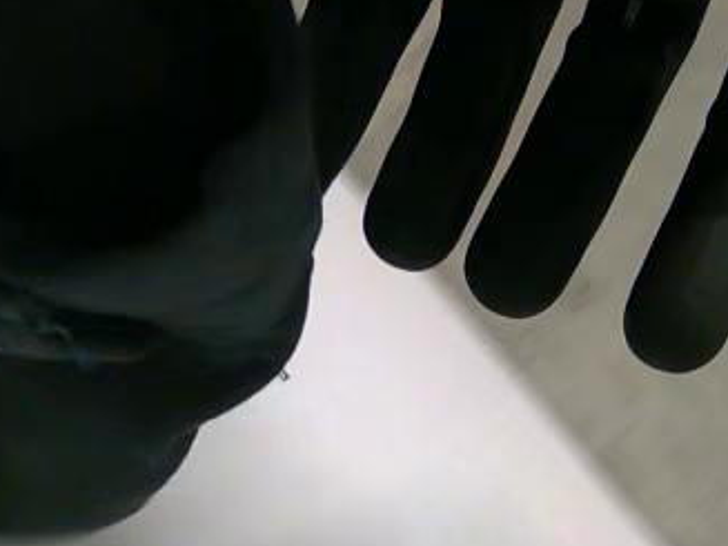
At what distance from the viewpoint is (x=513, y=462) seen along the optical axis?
1.554 feet

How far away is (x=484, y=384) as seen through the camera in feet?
1.76

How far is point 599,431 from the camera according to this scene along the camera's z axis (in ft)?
1.90

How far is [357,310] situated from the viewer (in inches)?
18.78

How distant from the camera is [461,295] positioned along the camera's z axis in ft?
1.96

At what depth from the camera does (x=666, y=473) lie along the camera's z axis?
562 mm

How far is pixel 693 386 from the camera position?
1.820 feet

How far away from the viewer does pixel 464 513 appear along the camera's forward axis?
38.0 centimetres

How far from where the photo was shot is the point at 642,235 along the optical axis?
0.57 meters

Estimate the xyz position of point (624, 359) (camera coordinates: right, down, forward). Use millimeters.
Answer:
(173, 58, 573)
